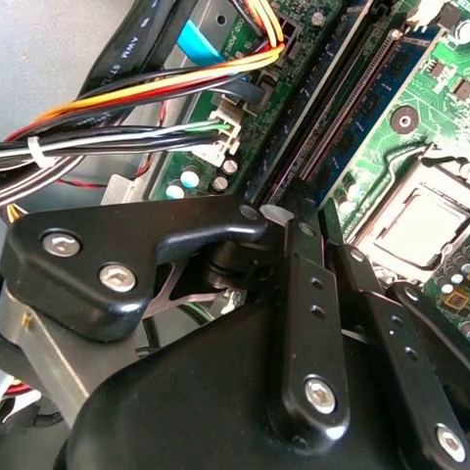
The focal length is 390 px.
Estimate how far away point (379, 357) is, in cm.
8.7
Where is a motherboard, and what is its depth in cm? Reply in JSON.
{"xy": [418, 113], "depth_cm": 16.3}
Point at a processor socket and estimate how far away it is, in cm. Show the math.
Position in the image: (420, 224)
Edge pixels: (383, 266), (461, 178)
Span in the image = sqrt((461 - 383)^2 + (266 - 178)^2) = 118 px
Real span: about 5.5 cm
Distance from the camera = focal length * real span / span in the image = 390 * 5.5 / 118 = 18.2 cm
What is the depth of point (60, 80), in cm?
16.9
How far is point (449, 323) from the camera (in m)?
0.12
